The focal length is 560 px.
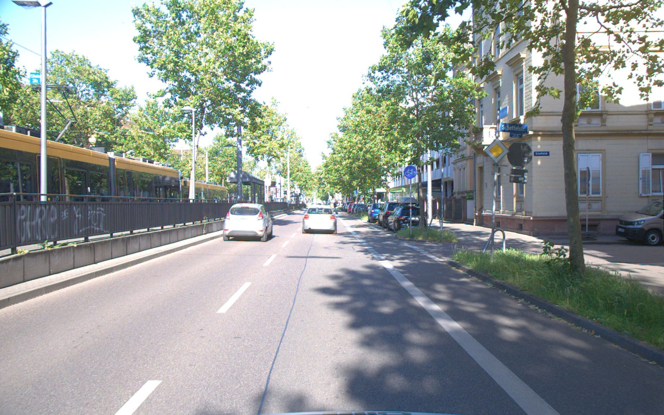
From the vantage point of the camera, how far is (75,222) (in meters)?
11.5

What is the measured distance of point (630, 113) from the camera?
85.3 ft

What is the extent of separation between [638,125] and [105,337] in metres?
26.2

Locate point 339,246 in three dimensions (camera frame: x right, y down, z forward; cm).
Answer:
(8, 140, 1933)

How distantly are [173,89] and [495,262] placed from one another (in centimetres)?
1840

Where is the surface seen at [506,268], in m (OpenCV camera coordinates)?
(3.45, 1.24, 11.36)

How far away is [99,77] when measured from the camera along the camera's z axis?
59.1m

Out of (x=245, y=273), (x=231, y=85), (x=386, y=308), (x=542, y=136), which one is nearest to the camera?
(x=386, y=308)

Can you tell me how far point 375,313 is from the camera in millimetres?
7919

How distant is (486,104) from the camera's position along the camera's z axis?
3358cm

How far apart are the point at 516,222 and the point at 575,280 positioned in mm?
19606

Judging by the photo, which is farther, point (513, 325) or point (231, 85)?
point (231, 85)

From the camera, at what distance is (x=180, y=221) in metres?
19.7

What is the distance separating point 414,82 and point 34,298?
18450 millimetres

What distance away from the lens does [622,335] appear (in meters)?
6.39

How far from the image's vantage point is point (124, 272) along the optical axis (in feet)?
38.5

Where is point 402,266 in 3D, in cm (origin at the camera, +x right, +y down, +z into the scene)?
(162, 148, 1386)

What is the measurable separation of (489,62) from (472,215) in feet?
103

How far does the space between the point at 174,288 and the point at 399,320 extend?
4405 millimetres

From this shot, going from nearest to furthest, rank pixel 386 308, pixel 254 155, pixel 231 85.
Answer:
pixel 386 308
pixel 231 85
pixel 254 155

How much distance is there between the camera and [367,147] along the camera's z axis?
4222cm

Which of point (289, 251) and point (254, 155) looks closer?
point (289, 251)
